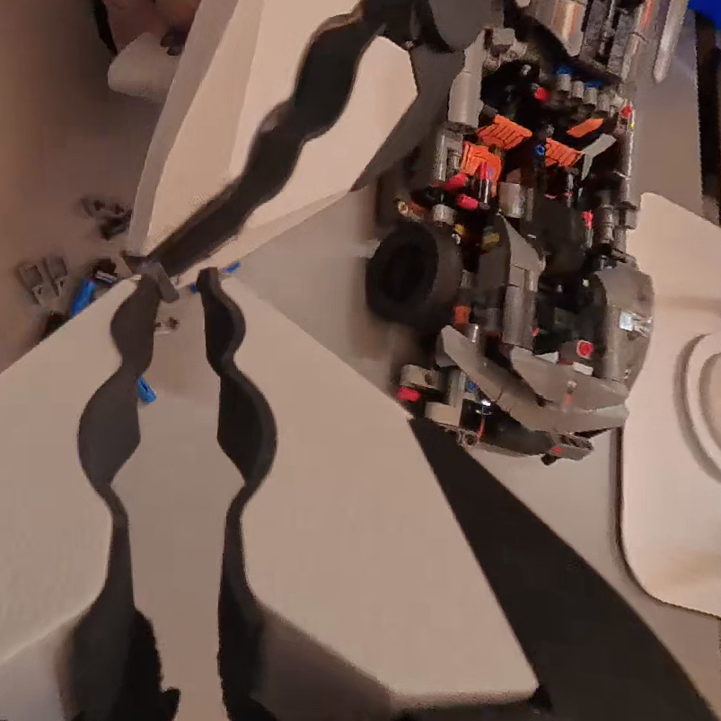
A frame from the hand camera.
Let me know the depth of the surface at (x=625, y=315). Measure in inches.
Approximately 13.6 inches
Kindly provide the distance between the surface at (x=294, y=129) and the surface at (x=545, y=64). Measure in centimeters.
Approximately 20.7 centimeters
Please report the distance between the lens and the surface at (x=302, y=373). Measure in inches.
Approximately 4.1 inches
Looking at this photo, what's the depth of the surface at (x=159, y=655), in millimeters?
Approximately 243 millimeters
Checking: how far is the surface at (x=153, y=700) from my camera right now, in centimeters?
Approximately 23.8 centimeters
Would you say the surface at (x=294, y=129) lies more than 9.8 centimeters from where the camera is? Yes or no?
Yes
